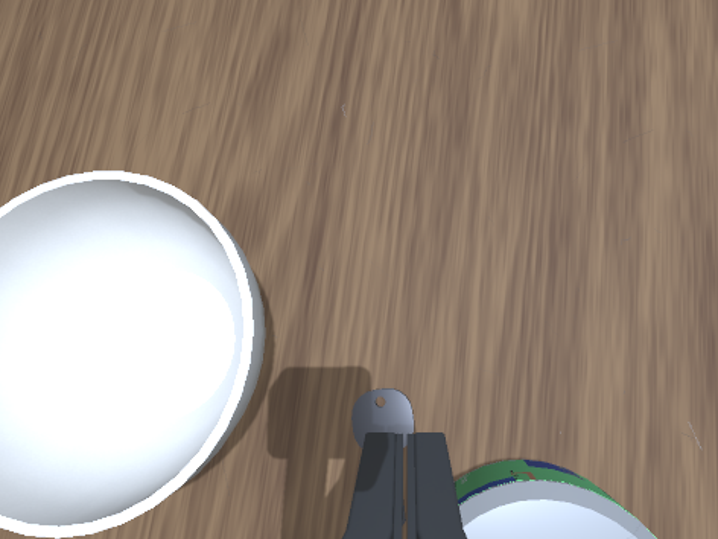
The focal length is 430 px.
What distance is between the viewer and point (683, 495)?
0.139 m

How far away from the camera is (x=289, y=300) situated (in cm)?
18.1

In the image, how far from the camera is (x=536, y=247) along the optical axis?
0.543 ft

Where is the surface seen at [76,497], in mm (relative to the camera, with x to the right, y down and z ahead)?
(-89, 73, 150)

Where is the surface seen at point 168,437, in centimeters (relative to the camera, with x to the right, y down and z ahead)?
(-6.9, 6.3, 16.9)

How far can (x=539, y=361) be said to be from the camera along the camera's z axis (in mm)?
157

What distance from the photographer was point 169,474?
149 mm

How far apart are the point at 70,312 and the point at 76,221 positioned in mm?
39

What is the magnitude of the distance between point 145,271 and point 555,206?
172 millimetres

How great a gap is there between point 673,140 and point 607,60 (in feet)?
0.148

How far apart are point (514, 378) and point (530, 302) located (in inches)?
1.19

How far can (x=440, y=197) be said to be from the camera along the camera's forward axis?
6.99 inches

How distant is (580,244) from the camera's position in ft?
0.532

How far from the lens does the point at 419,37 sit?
0.194m
